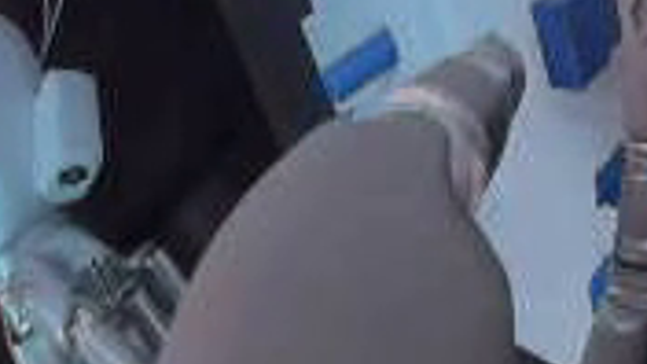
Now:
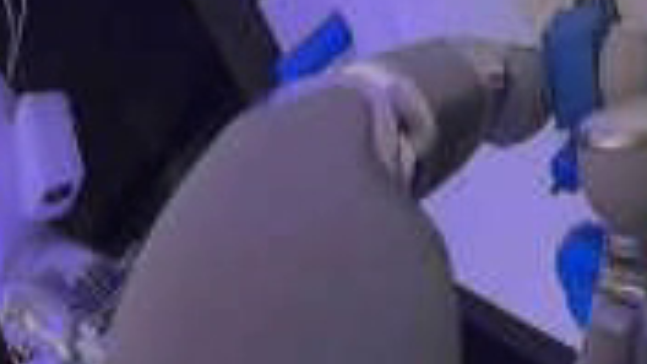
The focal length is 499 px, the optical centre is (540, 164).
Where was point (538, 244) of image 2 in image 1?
[571, 273]
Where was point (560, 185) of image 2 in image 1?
[603, 198]
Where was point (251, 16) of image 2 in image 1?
[291, 35]
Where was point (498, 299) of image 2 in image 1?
[524, 336]
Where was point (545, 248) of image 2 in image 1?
[578, 276]
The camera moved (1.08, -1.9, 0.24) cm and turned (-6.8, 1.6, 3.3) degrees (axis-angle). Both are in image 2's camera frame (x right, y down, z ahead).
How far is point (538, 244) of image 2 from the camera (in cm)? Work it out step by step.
Same point in image 1: (571, 273)
Lens distortion: too large to triangulate
Depth by eye ≈ 25.1 cm
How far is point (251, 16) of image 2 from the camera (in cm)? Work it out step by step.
Same point in image 1: (291, 35)
Lens distortion: too large to triangulate
Depth by eye ≈ 36.1 cm
